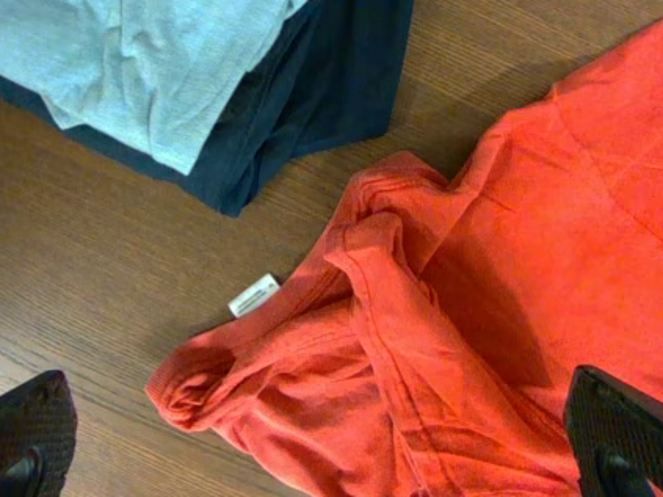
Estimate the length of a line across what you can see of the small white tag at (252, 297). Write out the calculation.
True span ≈ 3.3 cm
Opposite edges: (232, 313), (275, 281)
Span in pixels = √((275 - 232)² + (313 - 281)²) = 54 px
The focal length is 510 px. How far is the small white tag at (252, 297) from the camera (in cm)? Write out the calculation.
Distance = focal length · true span / span in pixels = 510 · 3.3 / 54 = 31.2 cm
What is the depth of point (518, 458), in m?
0.300
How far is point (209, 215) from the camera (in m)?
0.315
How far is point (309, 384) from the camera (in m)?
0.305
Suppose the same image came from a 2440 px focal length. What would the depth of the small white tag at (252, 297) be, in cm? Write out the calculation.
Distance = focal length · true span / span in pixels = 2440 · 3.3 / 54 = 149.1 cm
